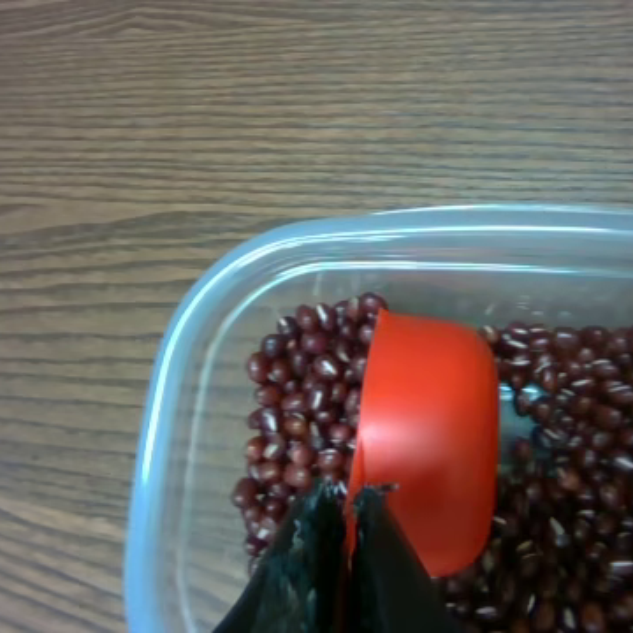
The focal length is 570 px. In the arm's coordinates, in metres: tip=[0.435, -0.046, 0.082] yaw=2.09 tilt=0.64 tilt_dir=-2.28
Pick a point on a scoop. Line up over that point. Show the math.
Scoop: pixel (424, 456)
Going straight down, the gripper lands at: (425, 471)
Error right in the image: about 0.009 m
Error up in the image: about 0.009 m
Image right, in the arm's axes = (cos(yaw), sin(yaw)) = (cos(2.09), sin(2.09)) = (-0.496, 0.868)
Image up, in the arm's axes = (-sin(yaw), cos(yaw)) = (-0.868, -0.496)
Move = error right * image right + error up * image up = 0.009 * (-0.496, 0.868) + 0.009 * (-0.868, -0.496) = (-0.012, 0.003) m
Goal = tip + move = (0.435, -0.046) + (-0.012, 0.003) = (0.423, -0.043) m
Distance to move = sqrt((-0.012)^2 + 0.003^2) = 0.012 m
Lined up before the move (within 0.02 m)? 0.012 < 0.02, so yes
